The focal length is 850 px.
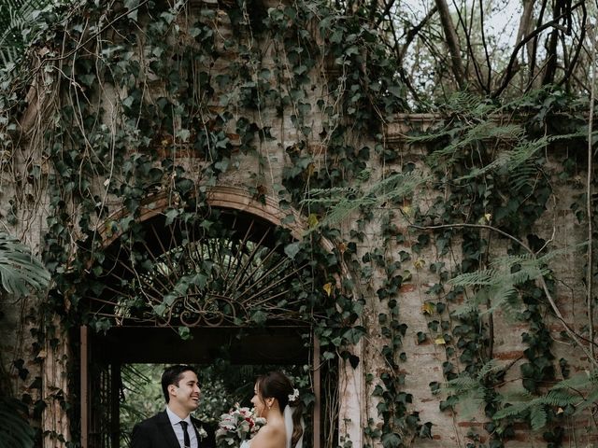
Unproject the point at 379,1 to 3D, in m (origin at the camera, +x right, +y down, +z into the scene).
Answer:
(1.06, -2.92, 11.10)

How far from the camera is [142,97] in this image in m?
6.50

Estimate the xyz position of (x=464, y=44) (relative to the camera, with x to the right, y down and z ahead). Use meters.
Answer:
(2.44, -2.65, 12.49)

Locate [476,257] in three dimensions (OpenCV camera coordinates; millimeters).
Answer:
(1307, 245, 6254)

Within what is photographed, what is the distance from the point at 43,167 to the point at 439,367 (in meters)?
3.37

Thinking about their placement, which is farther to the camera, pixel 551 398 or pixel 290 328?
pixel 290 328

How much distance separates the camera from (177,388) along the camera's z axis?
577 cm

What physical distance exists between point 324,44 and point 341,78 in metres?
0.31

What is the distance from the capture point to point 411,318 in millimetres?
6340

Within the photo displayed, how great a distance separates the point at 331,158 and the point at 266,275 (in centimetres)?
103

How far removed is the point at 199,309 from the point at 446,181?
2105mm

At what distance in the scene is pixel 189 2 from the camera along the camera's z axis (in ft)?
21.6

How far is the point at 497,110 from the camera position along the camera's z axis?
6.00 m

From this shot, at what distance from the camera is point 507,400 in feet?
19.6

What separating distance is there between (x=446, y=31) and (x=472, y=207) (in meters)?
3.62

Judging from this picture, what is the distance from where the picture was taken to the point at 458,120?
639cm

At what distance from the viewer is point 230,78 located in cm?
659

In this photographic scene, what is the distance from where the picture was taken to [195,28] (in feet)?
21.3

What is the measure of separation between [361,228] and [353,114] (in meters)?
0.88
